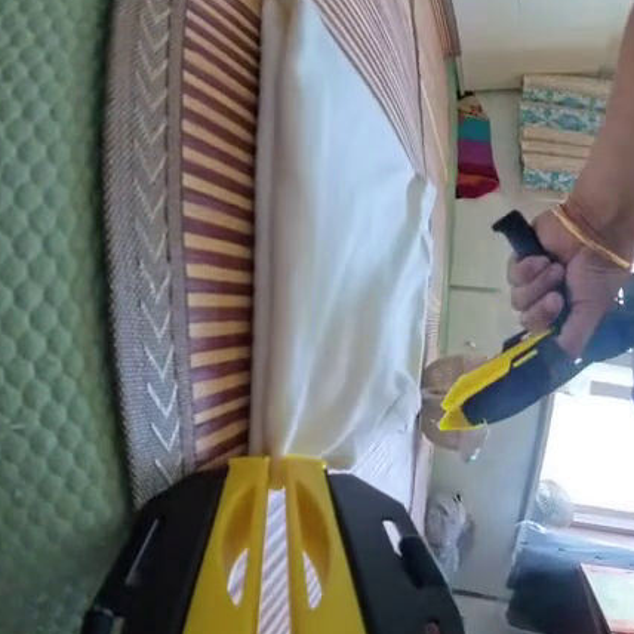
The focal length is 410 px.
With the point at <99, 480> set to zero depth, the point at <168, 400> sits at 2.4 cm.
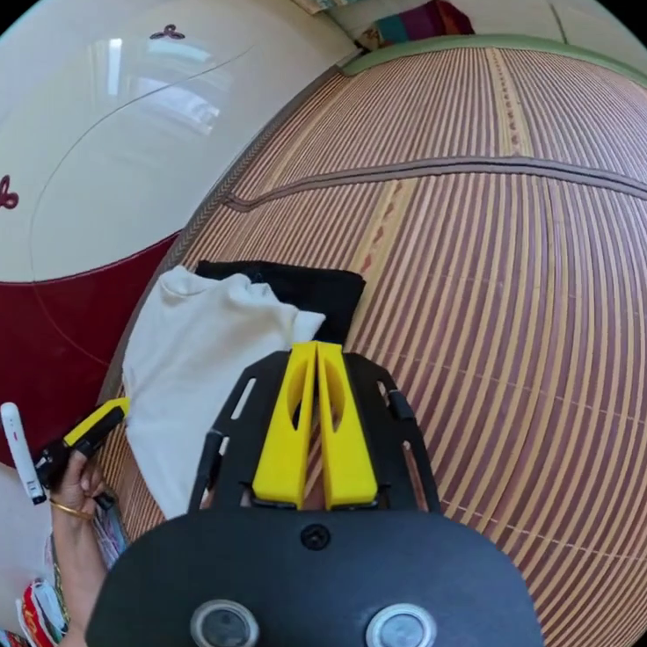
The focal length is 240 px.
With the point at <124, 178> set to zero depth, the point at <222, 165> sits at 13.5 cm.
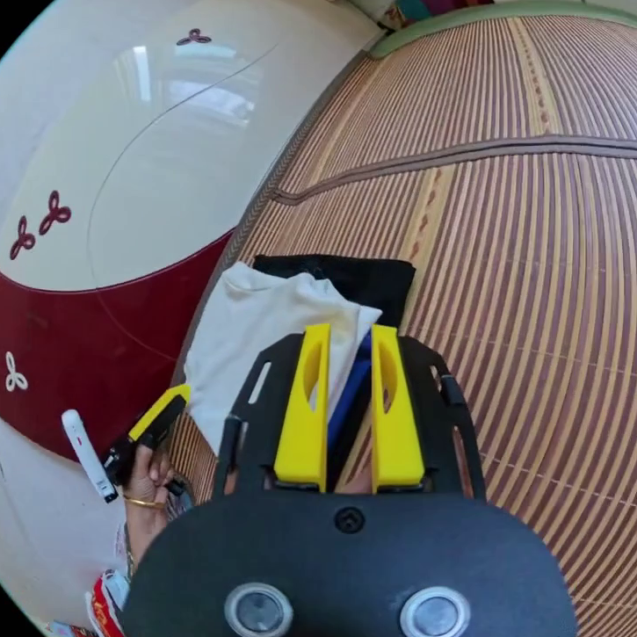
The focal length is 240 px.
With the point at <144, 218> set to zero depth, the point at <271, 143> sits at 10.4 cm.
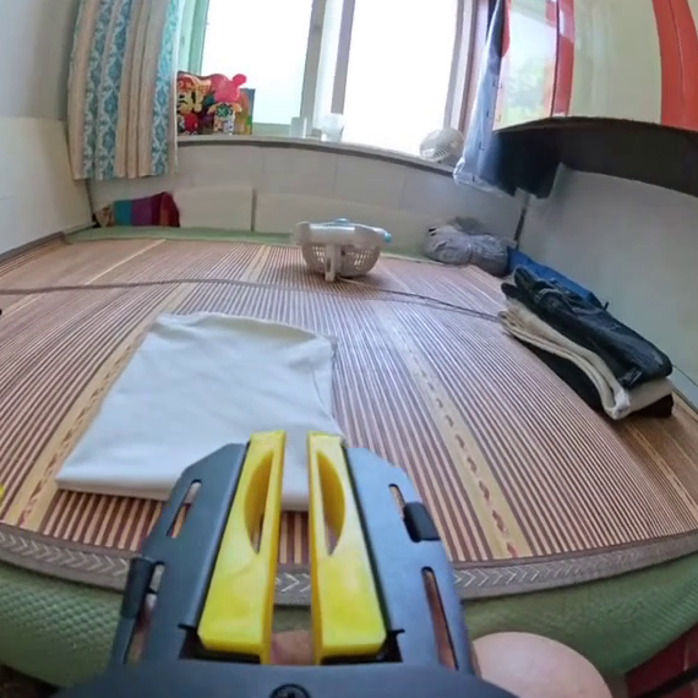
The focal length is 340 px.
With the point at <70, 401> set to zero depth, the point at <478, 363> sits at 28.0 cm.
